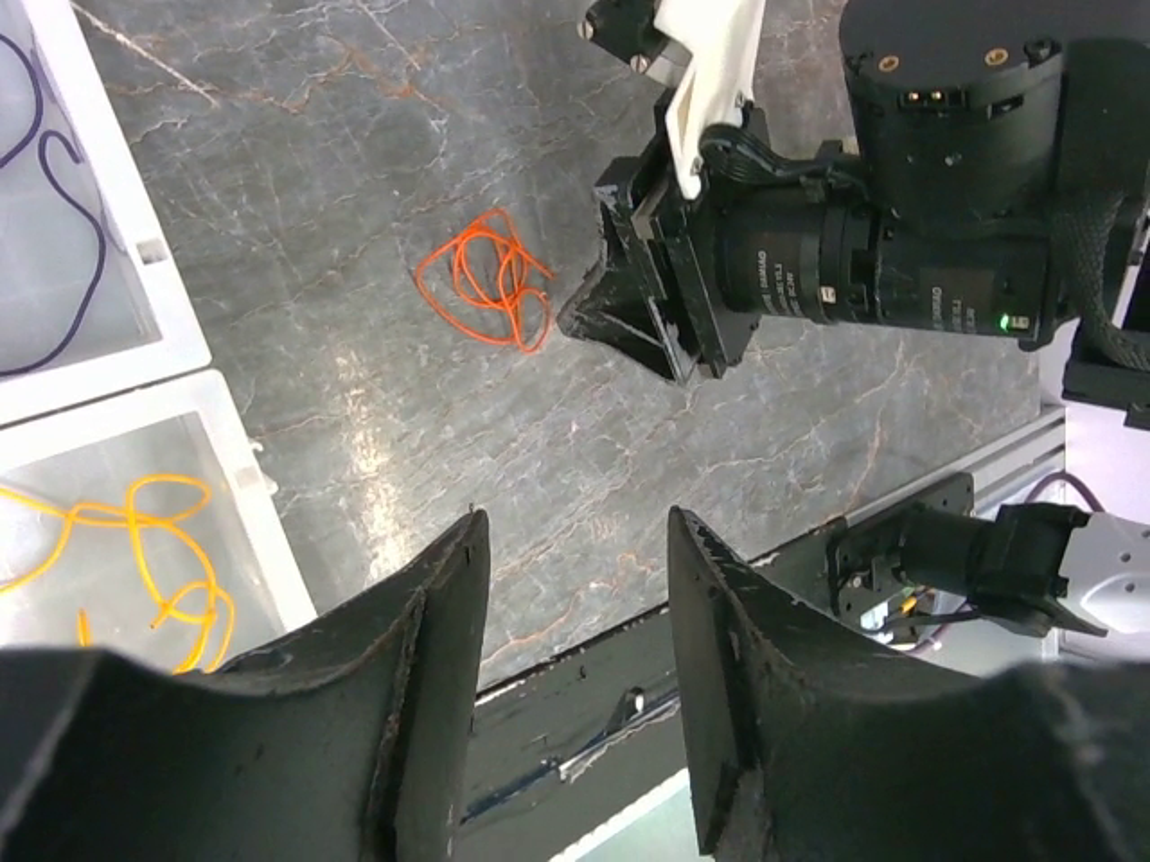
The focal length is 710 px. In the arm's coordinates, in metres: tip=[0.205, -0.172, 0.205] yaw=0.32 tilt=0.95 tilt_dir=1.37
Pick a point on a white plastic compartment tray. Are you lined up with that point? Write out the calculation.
White plastic compartment tray: pixel (153, 318)
Spot straight below the gripper: (326, 446)
Error right in the image ≈ -0.068 m
Error up in the image ≈ 0.049 m
Image right, in the arm's axes = (cos(yaw), sin(yaw)) = (cos(0.32), sin(0.32)) = (0.949, 0.315)
Image up, in the arm's axes = (-sin(yaw), cos(yaw)) = (-0.315, 0.949)
Move = error right · image right + error up · image up = -0.068 · (0.949, 0.315) + 0.049 · (-0.315, 0.949) = (-0.080, 0.025) m
Goal = tip + move = (0.205, -0.172) + (-0.080, 0.025) = (0.125, -0.147) m
Length of the move = √((-0.080)² + 0.025²) = 0.084 m
Lined up (within 0.02 m)? 0.084 ≥ 0.02, so no
